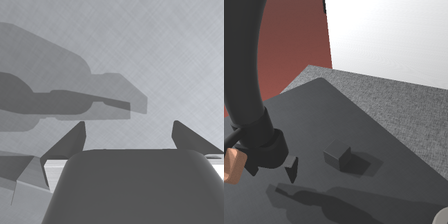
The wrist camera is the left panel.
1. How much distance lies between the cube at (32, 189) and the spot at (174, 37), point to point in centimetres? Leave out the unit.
20.1
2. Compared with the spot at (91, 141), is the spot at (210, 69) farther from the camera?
no
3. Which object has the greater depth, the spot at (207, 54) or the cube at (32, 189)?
cube at (32, 189)
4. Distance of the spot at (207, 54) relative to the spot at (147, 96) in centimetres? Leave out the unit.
6.6
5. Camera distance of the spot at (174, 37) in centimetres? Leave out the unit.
14.4
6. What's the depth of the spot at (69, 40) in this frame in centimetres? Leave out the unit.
15.1
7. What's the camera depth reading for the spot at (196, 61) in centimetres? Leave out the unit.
15.1
